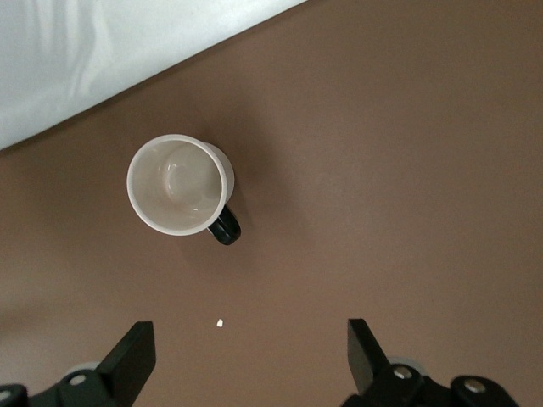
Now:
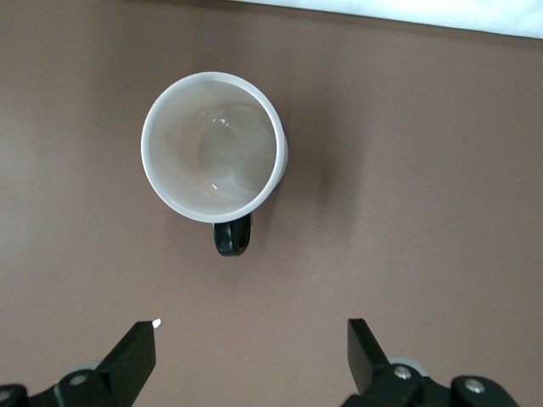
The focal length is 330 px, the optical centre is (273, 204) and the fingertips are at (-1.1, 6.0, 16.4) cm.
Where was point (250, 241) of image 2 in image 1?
[241, 227]
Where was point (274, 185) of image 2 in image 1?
[230, 181]
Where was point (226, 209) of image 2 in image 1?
[210, 215]
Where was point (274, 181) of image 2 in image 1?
[225, 178]
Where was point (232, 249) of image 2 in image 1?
[231, 237]
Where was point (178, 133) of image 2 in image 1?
[152, 190]
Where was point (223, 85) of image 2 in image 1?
[159, 145]
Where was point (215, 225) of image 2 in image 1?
[210, 228]
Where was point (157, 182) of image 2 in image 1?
[159, 226]
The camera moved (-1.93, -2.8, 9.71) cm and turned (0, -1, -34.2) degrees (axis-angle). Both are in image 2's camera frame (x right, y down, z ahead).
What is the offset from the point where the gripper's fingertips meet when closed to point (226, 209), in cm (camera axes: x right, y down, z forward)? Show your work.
Same point in image 1: (210, 215)
Lens distortion: small
Corrected for the turn = (210, 215) rotated by (0, 1, 34.2) degrees = (220, 179)
Disparity in y = 179 − 209 = -30 px
Pixels from centre = 179 − 204 = -25 px
Depth = (focal length × move down − pixels from centre × move ahead) ÷ disparity = (330 × (-2.8) − (-25) × 9.71) ÷ (-30) = (-924 − (-242.75)) ÷ (-30) = -681.25 ÷ (-30) = 22.7 cm
Right of the camera = (x − centre x) × depth ÷ focal length = (226 − 273) × 22.7 ÷ 330 = -3.2 cm
Down from the camera = (y − centre y) × depth ÷ focal length = (209 − 204) × 22.7 ÷ 330 = 0.3 cm
Offset = (right, down, depth) − fingertips = (-3.2, 0.3, 22.7) − (-1.1, 6.0, 16.4) = (-2.1, -5.7, 6.3) cm
Between the fingers? no
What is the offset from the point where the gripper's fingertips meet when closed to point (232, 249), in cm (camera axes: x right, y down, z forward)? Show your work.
Same point in image 1: (231, 237)
Lens distortion: small
Corrected for the turn = (231, 237) rotated by (0, 1, 34.2) degrees = (225, 209)
Disparity in y = 209 − 249 = -40 px
Pixels from centre = 209 − 204 = 5 px
Depth = (focal length × move down − pixels from centre × move ahead) ÷ disparity = (330 × (-2.8) − 5 × 9.71) ÷ (-40) = (-924 − 48.55) ÷ (-40) = -972.55 ÷ (-40) = 24.3 cm
Right of the camera = (x − centre x) × depth ÷ focal length = (232 − 273) × 24.3 ÷ 330 = -3.0 cm
Down from the camera = (y − centre y) × depth ÷ focal length = (249 − 204) × 24.3 ÷ 330 = 3.3 cm
Offset = (right, down, depth) − fingertips = (-3.0, 3.3, 24.3) − (-1.1, 6.0, 16.4) = (-1.9, -2.7, 7.9) cm
Between the fingers? no
